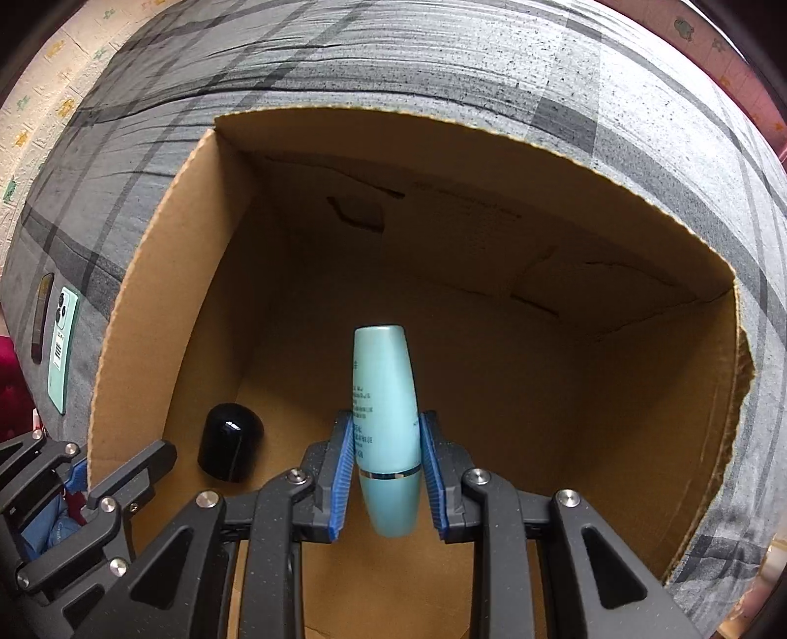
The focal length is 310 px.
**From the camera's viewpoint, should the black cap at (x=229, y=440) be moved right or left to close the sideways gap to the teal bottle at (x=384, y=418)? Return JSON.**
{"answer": "right"}

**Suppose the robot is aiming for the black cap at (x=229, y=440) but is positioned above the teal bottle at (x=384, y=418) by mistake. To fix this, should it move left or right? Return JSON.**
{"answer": "left"}

